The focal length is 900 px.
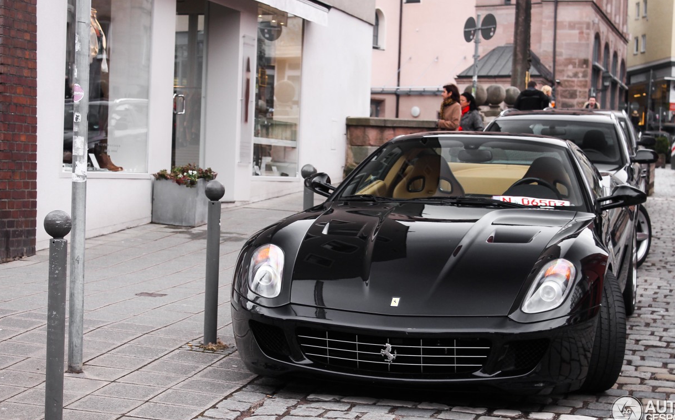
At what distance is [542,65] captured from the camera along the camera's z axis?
1571 inches

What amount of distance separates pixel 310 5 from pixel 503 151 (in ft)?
28.4

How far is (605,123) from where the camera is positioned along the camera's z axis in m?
10.1

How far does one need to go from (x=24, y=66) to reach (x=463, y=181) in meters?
4.75

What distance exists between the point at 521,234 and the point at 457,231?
0.35 meters

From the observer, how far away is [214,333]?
5.56 m

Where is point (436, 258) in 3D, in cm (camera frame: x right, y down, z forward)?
(51, 25, 463)

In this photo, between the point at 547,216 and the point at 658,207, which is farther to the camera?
the point at 658,207

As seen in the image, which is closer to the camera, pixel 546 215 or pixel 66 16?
pixel 546 215

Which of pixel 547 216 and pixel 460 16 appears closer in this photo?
pixel 547 216

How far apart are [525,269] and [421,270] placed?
52 cm

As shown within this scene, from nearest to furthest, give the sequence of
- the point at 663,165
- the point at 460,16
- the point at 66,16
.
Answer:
the point at 66,16 → the point at 663,165 → the point at 460,16

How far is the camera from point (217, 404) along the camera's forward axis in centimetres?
446

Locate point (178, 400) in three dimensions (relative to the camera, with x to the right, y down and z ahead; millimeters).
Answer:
(-793, 950, 4488)

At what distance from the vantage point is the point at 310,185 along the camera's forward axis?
625cm

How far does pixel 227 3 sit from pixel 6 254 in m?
5.47

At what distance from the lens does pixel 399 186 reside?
595 centimetres

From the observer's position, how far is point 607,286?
15.9 feet

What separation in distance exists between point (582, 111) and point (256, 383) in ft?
23.4

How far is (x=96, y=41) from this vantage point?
1037cm

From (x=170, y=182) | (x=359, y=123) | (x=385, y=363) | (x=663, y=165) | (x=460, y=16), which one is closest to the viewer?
(x=385, y=363)

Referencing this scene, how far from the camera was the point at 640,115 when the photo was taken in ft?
232

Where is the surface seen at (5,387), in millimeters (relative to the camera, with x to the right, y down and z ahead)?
(-1689, 903, 4598)
